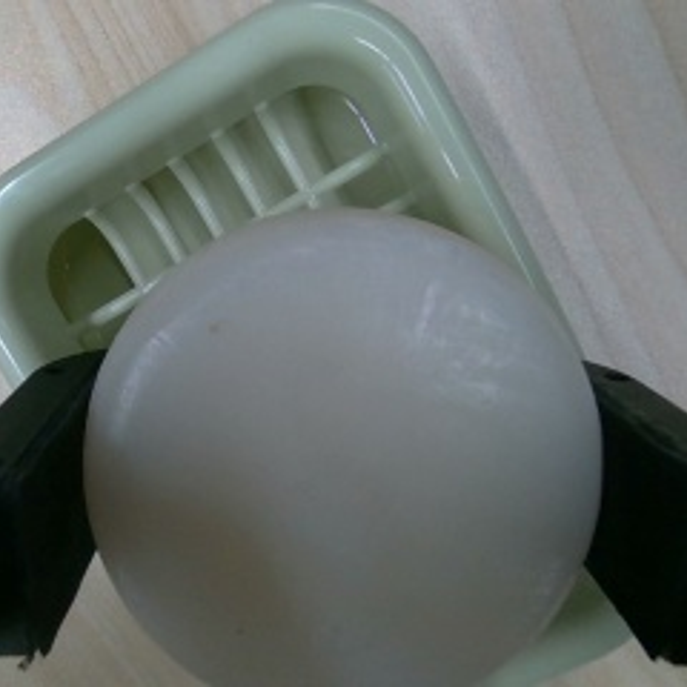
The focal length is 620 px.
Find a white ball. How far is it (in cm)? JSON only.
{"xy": [344, 427], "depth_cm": 7.1}
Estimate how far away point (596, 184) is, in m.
0.121
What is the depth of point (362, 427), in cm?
7.1
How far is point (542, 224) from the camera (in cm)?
12.4
